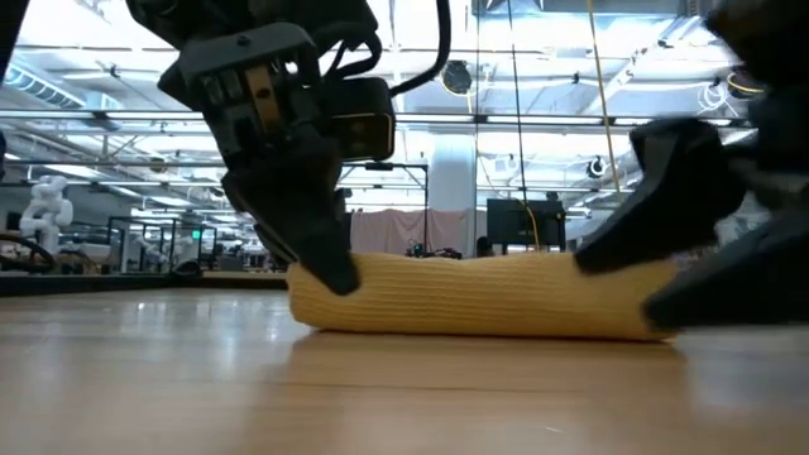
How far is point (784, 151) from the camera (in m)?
0.16
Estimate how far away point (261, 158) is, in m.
0.21
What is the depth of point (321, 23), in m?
0.27
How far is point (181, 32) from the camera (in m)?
0.29
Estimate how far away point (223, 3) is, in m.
0.28
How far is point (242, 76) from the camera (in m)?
0.19
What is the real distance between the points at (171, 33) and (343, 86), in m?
0.14
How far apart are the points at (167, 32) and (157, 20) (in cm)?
0.9
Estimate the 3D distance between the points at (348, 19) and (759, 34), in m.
0.22
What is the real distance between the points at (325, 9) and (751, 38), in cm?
21.9
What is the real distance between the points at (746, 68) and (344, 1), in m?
0.22
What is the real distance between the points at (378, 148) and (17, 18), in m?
0.39
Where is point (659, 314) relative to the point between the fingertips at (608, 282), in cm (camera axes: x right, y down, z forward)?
0.2, 0.7, -3.1
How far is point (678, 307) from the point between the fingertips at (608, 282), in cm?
3.5
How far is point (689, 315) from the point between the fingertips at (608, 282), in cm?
3.6
